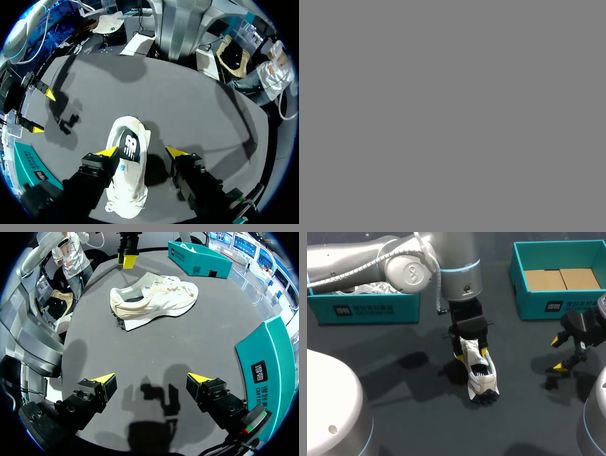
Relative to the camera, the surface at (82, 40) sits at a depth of 1782mm.
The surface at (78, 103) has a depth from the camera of 304mm.
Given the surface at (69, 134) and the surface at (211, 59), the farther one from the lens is the surface at (211, 59).
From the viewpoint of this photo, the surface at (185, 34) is 412mm away.
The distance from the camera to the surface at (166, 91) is 314mm.
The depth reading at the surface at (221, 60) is 975mm.
